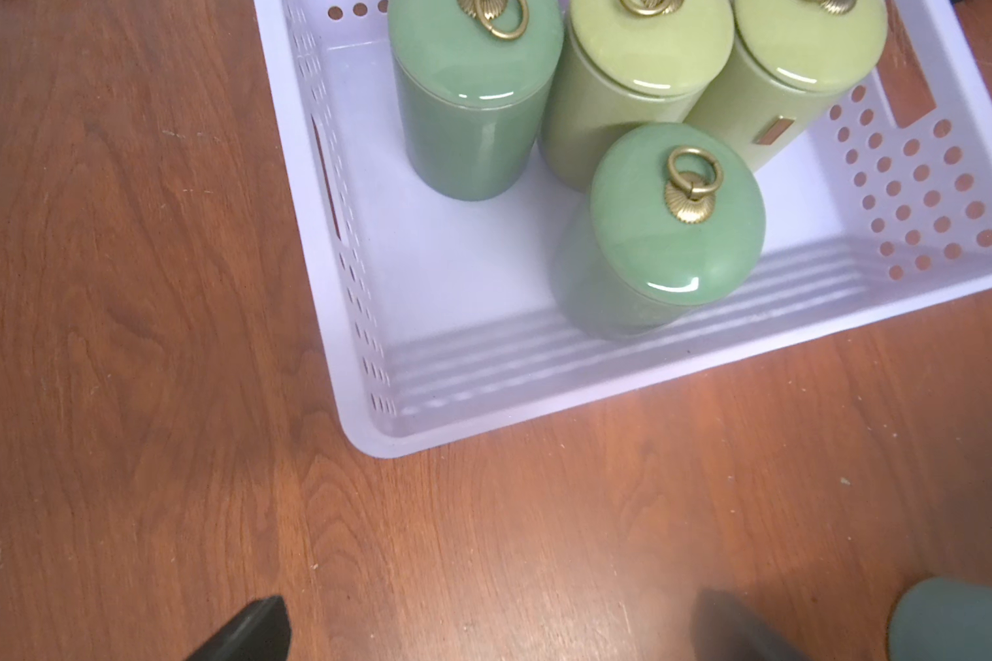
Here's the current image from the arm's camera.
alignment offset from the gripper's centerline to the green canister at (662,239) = right: 7.0 centimetres and up: 4.8 centimetres
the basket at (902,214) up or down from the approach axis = up
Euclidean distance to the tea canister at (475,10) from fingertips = 20.9 centimetres
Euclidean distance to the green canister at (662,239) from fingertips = 14.7 centimetres
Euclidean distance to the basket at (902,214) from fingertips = 32.4 centimetres
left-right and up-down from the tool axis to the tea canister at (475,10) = left: 0.8 centimetres and up: 12.8 centimetres
